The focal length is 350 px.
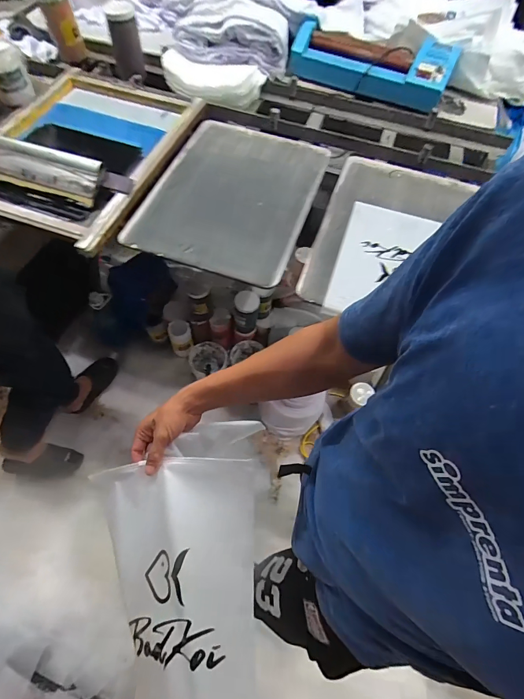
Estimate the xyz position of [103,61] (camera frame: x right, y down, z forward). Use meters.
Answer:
(-0.572, -1.025, 1.293)

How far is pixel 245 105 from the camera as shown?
1.136 m

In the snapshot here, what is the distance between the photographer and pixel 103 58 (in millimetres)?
1289

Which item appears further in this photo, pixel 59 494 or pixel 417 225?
pixel 59 494

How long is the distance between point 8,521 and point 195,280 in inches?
43.07

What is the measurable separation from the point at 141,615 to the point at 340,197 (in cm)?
96.5

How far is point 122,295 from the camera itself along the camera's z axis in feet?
4.503

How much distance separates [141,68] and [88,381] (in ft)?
3.787

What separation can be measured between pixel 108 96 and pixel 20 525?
1.439 m

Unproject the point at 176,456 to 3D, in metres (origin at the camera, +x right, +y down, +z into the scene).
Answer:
(-0.133, 0.168, 0.527)

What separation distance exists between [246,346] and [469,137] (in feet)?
3.222

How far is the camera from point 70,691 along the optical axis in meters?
0.906

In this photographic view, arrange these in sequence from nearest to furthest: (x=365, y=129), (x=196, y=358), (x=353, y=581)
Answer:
(x=353, y=581)
(x=365, y=129)
(x=196, y=358)

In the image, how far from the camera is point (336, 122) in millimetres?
1173

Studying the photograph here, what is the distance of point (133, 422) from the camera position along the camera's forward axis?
138.6 centimetres

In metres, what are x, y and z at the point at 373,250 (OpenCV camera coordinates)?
(0.262, -0.230, 0.861)

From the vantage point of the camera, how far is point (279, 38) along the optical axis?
114.1cm

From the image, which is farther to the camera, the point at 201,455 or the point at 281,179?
the point at 281,179

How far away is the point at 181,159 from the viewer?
98.3 centimetres

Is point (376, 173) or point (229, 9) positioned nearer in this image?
point (376, 173)

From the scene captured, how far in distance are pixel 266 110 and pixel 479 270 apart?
3.668 feet

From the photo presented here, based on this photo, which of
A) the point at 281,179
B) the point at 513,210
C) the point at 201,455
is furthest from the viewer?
the point at 281,179

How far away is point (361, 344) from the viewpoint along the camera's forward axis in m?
0.399
